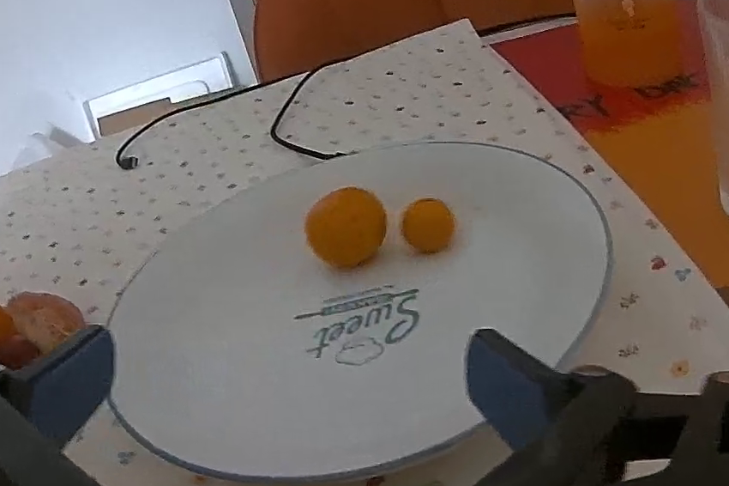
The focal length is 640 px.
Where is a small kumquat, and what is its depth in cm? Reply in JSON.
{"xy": [428, 225], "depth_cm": 29.2}
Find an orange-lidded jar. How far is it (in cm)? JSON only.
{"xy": [623, 2], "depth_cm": 37.9}
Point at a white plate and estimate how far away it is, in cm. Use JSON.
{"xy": [544, 216], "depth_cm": 25.8}
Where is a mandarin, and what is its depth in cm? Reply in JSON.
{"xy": [346, 227], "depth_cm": 29.7}
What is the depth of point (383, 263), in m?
0.31
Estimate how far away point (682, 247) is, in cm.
25.3
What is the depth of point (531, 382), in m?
0.10
